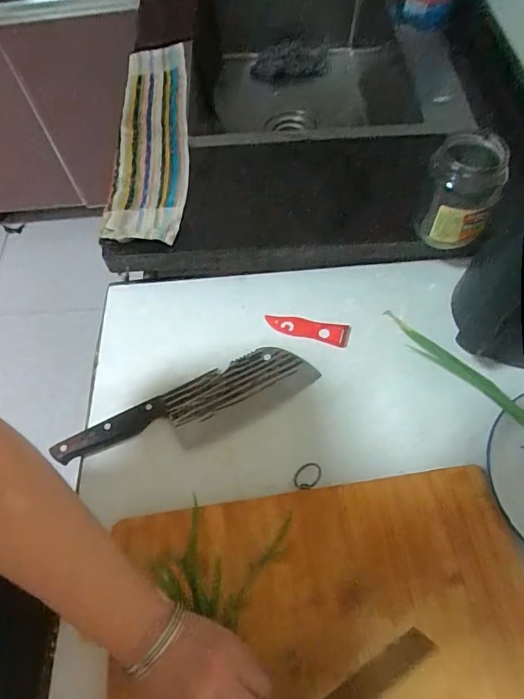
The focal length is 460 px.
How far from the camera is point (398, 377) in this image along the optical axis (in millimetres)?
512

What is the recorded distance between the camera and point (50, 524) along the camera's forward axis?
0.303 meters

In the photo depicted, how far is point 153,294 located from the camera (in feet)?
2.082

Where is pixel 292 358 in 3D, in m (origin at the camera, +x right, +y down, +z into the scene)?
(0.036, 0.011, 0.553)

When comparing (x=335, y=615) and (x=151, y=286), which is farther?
(x=151, y=286)

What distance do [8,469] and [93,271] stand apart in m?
1.491

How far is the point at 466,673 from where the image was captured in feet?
1.228

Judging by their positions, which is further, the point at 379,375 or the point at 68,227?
the point at 68,227

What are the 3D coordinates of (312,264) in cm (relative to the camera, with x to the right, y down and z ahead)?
(6.6, -11.3, 61.0)

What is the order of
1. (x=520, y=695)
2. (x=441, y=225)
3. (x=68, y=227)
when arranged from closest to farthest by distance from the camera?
1. (x=520, y=695)
2. (x=441, y=225)
3. (x=68, y=227)

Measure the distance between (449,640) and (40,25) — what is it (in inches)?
53.90

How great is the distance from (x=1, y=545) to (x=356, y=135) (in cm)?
63.8

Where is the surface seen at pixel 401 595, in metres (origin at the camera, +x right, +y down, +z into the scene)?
(0.121, 0.215, 0.401)

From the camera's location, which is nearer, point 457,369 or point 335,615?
point 335,615

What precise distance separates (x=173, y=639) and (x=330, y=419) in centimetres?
25.4

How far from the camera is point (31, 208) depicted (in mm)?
1563

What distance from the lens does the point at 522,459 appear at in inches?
18.55

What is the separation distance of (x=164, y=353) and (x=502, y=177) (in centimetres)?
42.6

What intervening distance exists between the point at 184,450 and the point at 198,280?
242 mm

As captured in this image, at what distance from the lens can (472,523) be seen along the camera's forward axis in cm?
42.4

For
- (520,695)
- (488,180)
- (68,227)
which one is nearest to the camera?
(520,695)

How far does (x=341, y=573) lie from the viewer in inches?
16.26

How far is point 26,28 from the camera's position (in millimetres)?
1066
